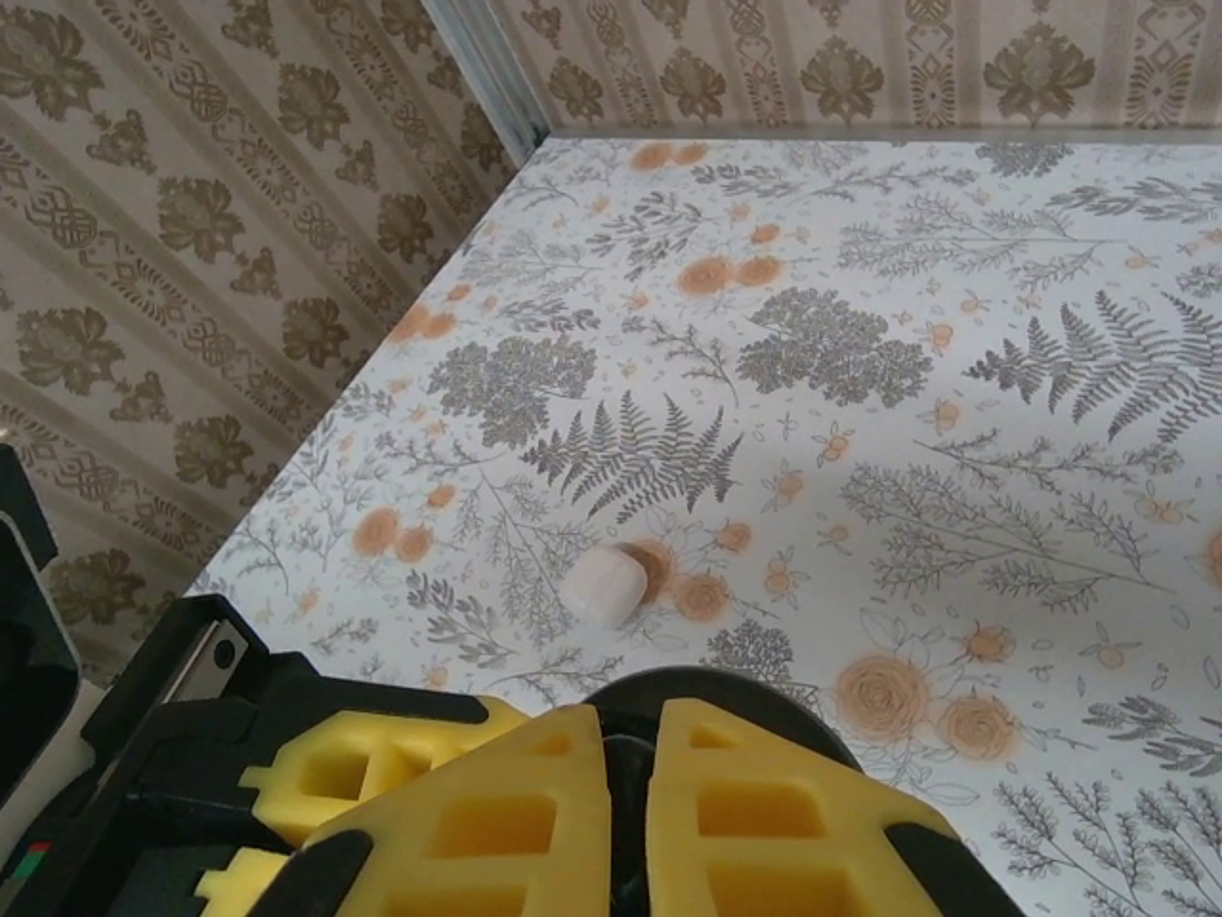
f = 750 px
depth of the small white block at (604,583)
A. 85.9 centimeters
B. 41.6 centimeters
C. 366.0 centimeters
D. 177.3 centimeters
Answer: B.
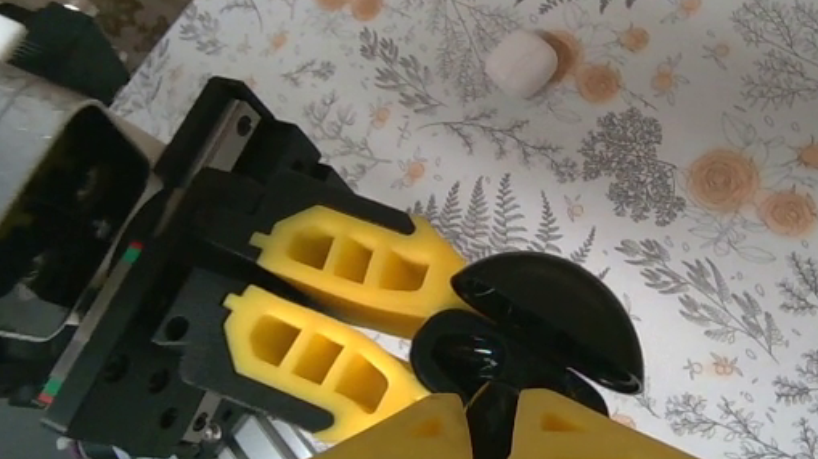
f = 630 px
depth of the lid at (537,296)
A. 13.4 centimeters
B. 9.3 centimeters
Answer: A.
